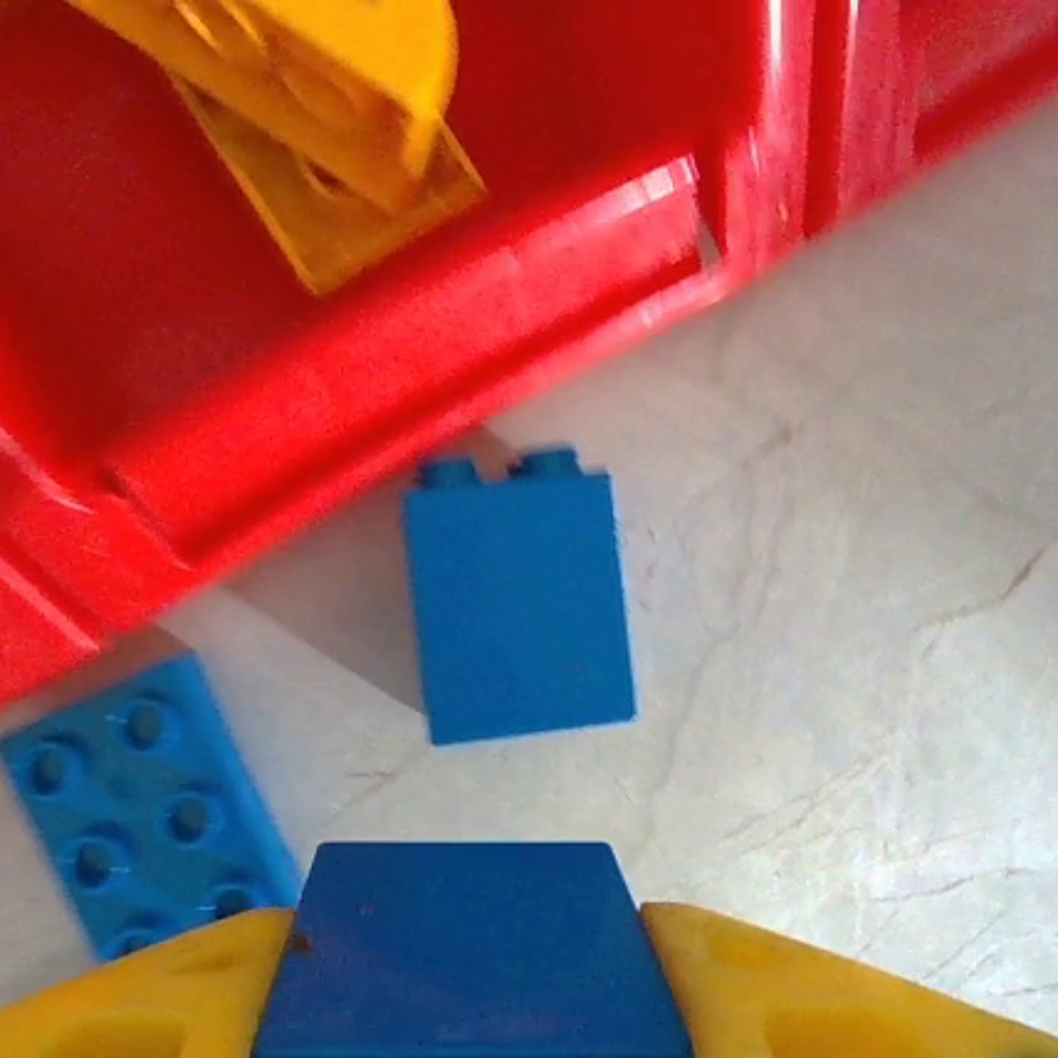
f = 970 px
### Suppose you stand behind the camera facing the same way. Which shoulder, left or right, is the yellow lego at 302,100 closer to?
left

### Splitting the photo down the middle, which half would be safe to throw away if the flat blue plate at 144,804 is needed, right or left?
right

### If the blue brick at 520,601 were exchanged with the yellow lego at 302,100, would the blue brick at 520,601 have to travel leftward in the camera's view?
yes

